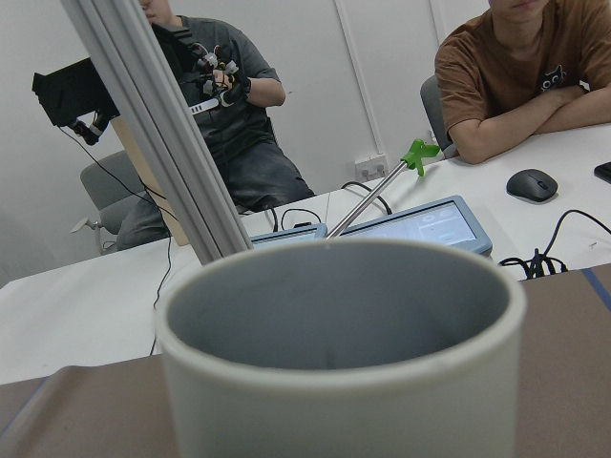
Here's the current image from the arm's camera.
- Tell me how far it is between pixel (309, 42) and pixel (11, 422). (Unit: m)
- 2.019 meters
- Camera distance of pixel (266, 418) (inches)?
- 3.2 inches
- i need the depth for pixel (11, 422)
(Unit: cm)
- 64.0 centimeters
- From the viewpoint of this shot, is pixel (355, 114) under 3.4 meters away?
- Yes
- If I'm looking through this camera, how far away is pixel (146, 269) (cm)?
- 122.6 centimeters
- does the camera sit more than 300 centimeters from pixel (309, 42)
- No
